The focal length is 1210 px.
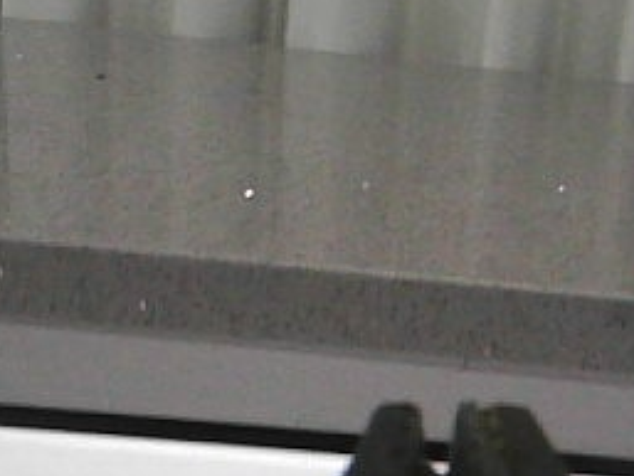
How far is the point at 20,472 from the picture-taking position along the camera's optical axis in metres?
0.578

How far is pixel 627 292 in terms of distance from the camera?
57.0 centimetres

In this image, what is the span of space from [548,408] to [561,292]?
2.55 inches

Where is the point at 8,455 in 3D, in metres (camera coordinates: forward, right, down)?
(0.593, -0.142, 0.101)

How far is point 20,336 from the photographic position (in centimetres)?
61.1

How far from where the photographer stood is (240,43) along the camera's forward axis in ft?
3.829

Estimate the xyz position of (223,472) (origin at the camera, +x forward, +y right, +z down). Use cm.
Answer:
(58.4, -4.3, 11.0)

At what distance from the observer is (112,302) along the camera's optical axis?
599mm

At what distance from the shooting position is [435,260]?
60.2 centimetres

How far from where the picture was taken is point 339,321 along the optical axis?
1.930 ft

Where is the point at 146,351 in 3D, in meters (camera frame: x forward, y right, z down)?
(0.607, -0.082, 0.055)

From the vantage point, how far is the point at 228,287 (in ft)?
1.934

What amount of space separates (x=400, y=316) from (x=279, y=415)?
0.082 m

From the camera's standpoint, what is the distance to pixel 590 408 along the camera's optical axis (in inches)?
23.33
